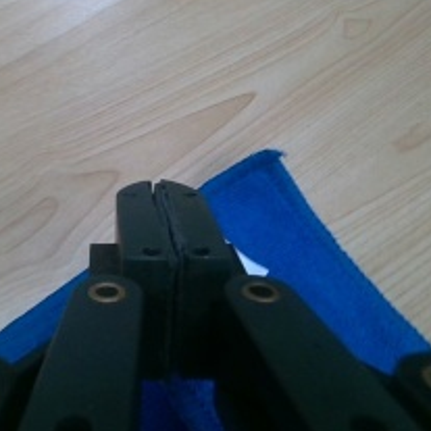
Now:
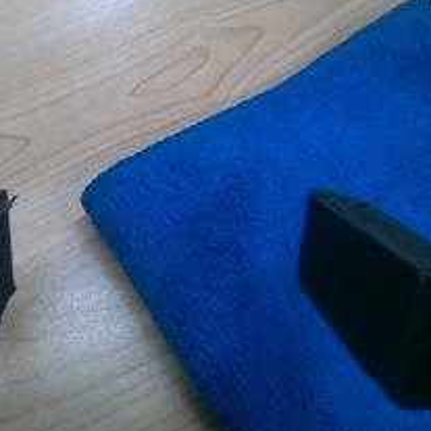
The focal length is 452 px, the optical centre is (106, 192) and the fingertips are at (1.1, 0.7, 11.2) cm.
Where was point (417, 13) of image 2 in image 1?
[266, 161]
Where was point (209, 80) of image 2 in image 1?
[53, 237]
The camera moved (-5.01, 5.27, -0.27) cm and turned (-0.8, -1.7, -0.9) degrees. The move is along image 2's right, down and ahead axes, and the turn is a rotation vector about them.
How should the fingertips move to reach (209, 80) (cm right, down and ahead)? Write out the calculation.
In image 1: (53, 237)
Lens distortion: small
With the camera's turn undone = (53, 237) rotated by (0.8, 1.7, 0.9) degrees = (66, 230)
Disparity in y = 230 - 80 = 150 px
Pixels from centre = 230 - 192 = 38 px
Depth = (focal length * move down - pixels from centre * move ahead) / disparity = (452 * 5.27 - 38 * (-0.27)) / 150 = (2382.04 - (-10.26)) / 150 = 2392.3 / 150 = 15.9 cm
Right of the camera = (x - centre x) * depth / focal length = (209 - 106) * 15.9 / 452 = 3.6 cm
Down from the camera = (y - centre y) * depth / focal length = (80 - 192) * 15.9 / 452 = -3.9 cm
From the fingertips = (right, down, depth) - fingertips = (3.6, -3.9, 15.9) - (1.1, 0.7, 11.2) = (2.5, -4.6, 4.7) cm
Would closing now pinch that exact spot? no
